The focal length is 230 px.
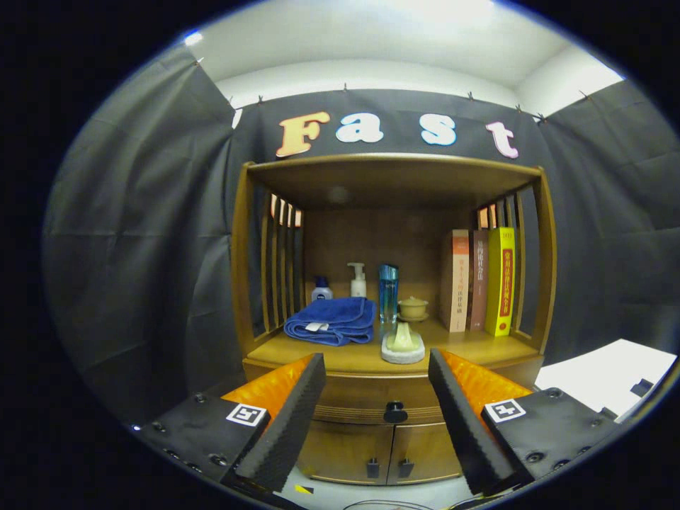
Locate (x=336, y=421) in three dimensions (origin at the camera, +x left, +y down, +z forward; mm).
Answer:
(22, 339, 311)

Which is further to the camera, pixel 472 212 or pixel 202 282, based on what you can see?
pixel 202 282

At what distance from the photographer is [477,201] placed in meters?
0.54

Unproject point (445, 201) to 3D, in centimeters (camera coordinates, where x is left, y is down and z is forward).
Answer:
(-28.1, -17.1, 57.0)

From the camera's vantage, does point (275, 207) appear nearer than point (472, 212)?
Yes

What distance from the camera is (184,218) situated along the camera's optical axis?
34.89 inches

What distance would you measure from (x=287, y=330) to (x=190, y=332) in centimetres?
67.3

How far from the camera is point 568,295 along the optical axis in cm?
74.6

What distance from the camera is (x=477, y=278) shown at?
47.7 centimetres

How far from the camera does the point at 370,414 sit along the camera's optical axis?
30.9 centimetres

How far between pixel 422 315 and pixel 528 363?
1.128 ft

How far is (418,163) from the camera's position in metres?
0.35

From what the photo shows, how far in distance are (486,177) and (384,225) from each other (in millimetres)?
377

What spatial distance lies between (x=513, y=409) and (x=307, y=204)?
2.183 ft

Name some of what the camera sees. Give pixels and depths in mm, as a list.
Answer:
- desk (474, 349): 358 mm
- cup (413, 308): 589 mm

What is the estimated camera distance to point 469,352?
0.35 meters

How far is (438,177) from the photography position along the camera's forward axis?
40.2 cm

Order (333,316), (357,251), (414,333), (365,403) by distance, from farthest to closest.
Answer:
(357,251) > (333,316) > (414,333) > (365,403)
